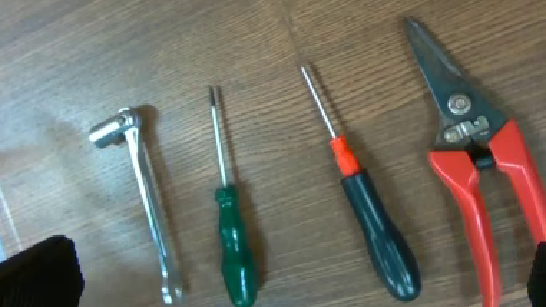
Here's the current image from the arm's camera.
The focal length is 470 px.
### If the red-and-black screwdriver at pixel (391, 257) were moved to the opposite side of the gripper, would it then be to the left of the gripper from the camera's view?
Yes.

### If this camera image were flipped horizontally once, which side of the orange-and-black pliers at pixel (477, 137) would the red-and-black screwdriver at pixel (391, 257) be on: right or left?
Right.

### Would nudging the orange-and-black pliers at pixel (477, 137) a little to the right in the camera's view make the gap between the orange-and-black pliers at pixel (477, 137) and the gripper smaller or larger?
Larger.

